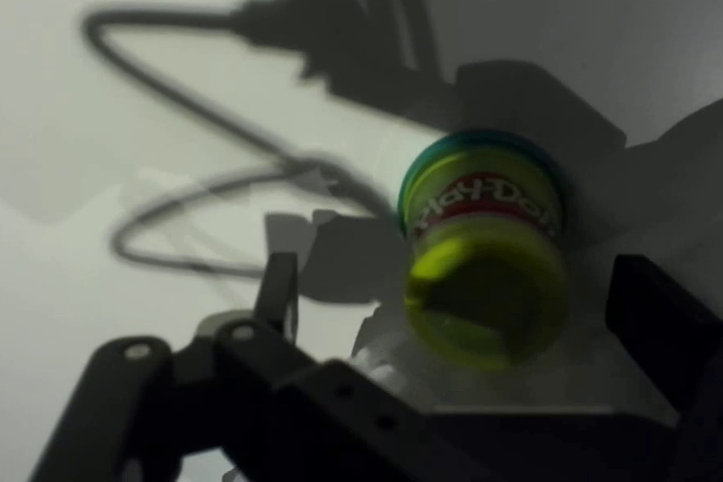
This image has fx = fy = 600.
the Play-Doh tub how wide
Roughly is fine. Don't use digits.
Three centimetres.
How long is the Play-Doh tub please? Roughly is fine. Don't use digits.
Seven centimetres.
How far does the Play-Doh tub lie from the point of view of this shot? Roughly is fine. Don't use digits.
Fourteen centimetres.
